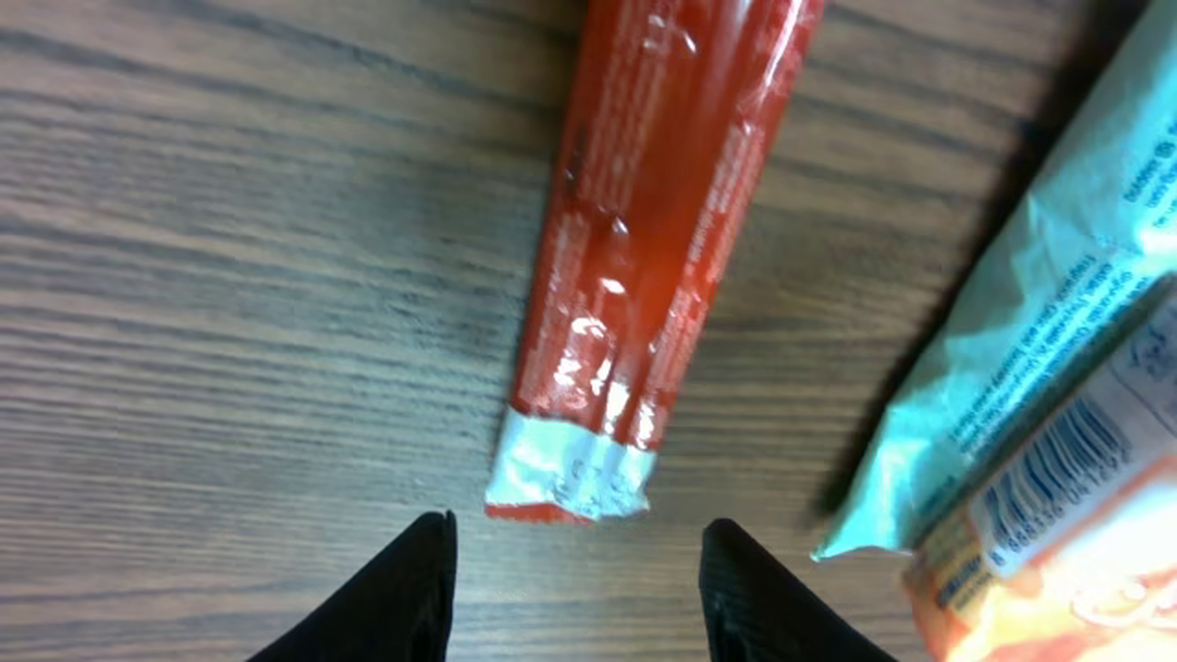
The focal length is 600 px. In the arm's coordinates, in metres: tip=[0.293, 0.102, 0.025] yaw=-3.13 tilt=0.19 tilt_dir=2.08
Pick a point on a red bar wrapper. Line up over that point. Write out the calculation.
Red bar wrapper: at (688, 61)
Spot straight below the gripper: (572, 453)
Gap right in the image ~ 0.017 m
Gap up in the image ~ 0.068 m
Image right, in the arm's axes = (cos(yaw), sin(yaw)) = (cos(-3.13), sin(-3.13)) = (-1.000, -0.012)
Image up, in the arm's axes = (-sin(yaw), cos(yaw)) = (0.012, -1.000)
Move = gap right * image right + gap up * image up = 0.017 * (-1.000, -0.012) + 0.068 * (0.012, -1.000) = (-0.016, -0.068) m
Goal = tip + move = (0.293, 0.102) + (-0.016, -0.068) = (0.277, 0.034) m
Distance to move = sqrt((-0.016)**2 + (-0.068)**2) = 0.070 m
Lined up already (within 0.02 m)? 0.070 >= 0.02, so no
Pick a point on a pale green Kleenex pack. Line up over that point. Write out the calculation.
Pale green Kleenex pack: at (1076, 258)
Spot straight below the gripper: (572, 453)
Gap right in the image ~ 0.076 m
Gap up in the image ~ 0.041 m
Image right, in the arm's axes = (cos(yaw), sin(yaw)) = (cos(-3.13), sin(-3.13)) = (-1.000, -0.012)
Image up, in the arm's axes = (-sin(yaw), cos(yaw)) = (0.012, -1.000)
Move = gap right * image right + gap up * image up = 0.076 * (-1.000, -0.012) + 0.041 * (0.012, -1.000) = (-0.076, -0.042) m
Goal = tip + move = (0.293, 0.102) + (-0.076, -0.042) = (0.217, 0.060) m
Distance to move = sqrt((-0.076)**2 + (-0.042)**2) = 0.087 m
Lined up already (within 0.02 m)? 0.087 >= 0.02, so no
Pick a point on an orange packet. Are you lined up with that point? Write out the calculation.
Orange packet: at (1039, 580)
Spot straight below the gripper: (572, 453)
Gap right in the image ~ 0.082 m
Gap up in the image ~ -0.014 m
Image right, in the arm's axes = (cos(yaw), sin(yaw)) = (cos(-3.13), sin(-3.13)) = (-1.000, -0.012)
Image up, in the arm's axes = (-sin(yaw), cos(yaw)) = (0.012, -1.000)
Move = gap right * image right + gap up * image up = 0.082 * (-1.000, -0.012) + (-0.014) * (0.012, -1.000) = (-0.082, 0.013) m
Goal = tip + move = (0.293, 0.102) + (-0.082, 0.013) = (0.211, 0.115) m
Distance to move = sqrt((-0.082)**2 + 0.013**2) = 0.083 m
Lined up (within 0.02 m)? 0.083 >= 0.02, so no
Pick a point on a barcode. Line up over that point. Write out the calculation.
Barcode: at (1063, 469)
Spot straight below the gripper: (572, 453)
Gap right in the image ~ 0.081 m
Gap up in the image ~ 0.007 m, after correcting for the viewing angle (in raw pixels, the point is below the landing spot)
Image right, in the arm's axes = (cos(yaw), sin(yaw)) = (cos(-3.13), sin(-3.13)) = (-1.000, -0.012)
Image up, in the arm's axes = (-sin(yaw), cos(yaw)) = (0.012, -1.000)
Move = gap right * image right + gap up * image up = 0.081 * (-1.000, -0.012) + 0.007 * (0.012, -1.000) = (-0.081, -0.008) m
Goal = tip + move = (0.293, 0.102) + (-0.081, -0.008) = (0.212, 0.094) m
Distance to move = sqrt((-0.081)**2 + (-0.008)**2) = 0.081 m
Lined up already (within 0.02 m)? 0.081 >= 0.02, so no
